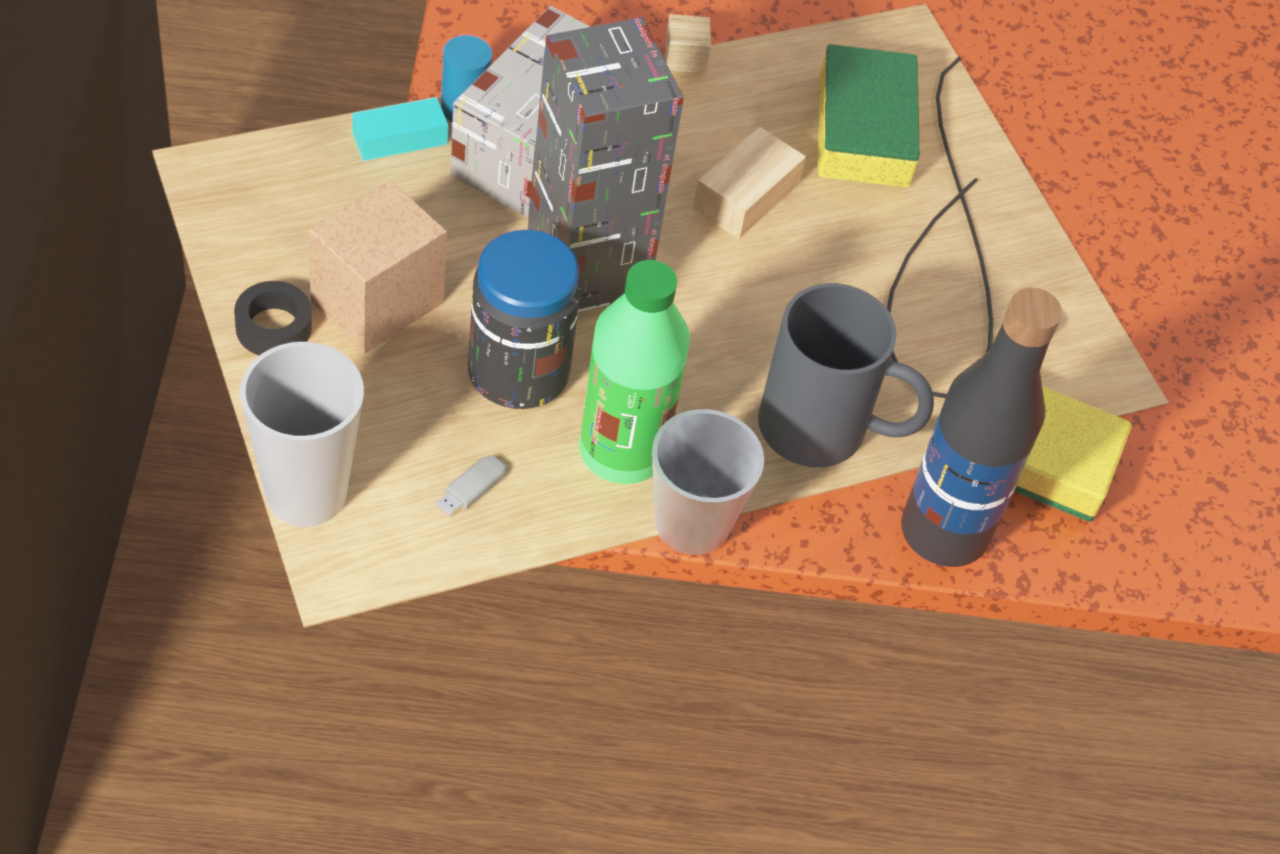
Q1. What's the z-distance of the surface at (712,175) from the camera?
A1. 5.0 ft

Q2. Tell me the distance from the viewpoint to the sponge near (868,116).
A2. 5.1 ft

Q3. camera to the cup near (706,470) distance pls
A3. 4.5 ft

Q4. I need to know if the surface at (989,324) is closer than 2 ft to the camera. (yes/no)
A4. no

